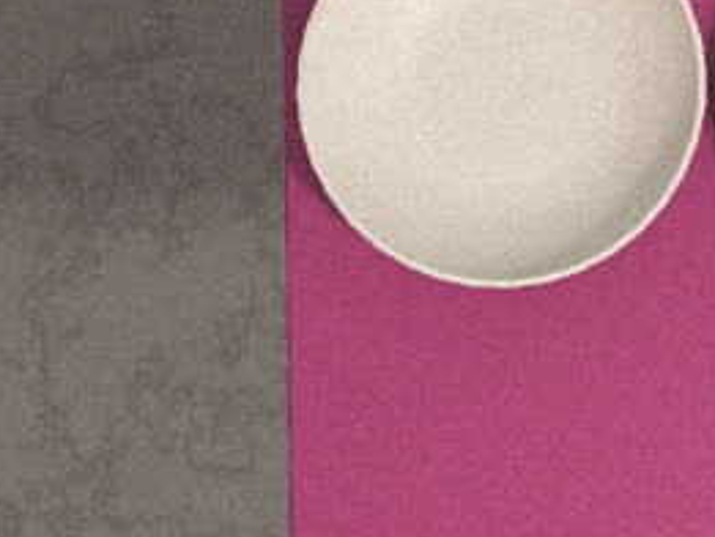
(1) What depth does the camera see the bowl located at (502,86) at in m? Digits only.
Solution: 1.06
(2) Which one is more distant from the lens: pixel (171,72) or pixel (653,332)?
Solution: pixel (171,72)
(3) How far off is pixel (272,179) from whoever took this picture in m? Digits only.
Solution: 1.94
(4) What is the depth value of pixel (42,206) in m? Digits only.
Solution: 1.97
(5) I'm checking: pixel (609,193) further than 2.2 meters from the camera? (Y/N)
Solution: N.
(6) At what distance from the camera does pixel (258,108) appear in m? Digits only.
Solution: 1.95
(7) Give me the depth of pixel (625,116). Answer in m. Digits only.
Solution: 1.04
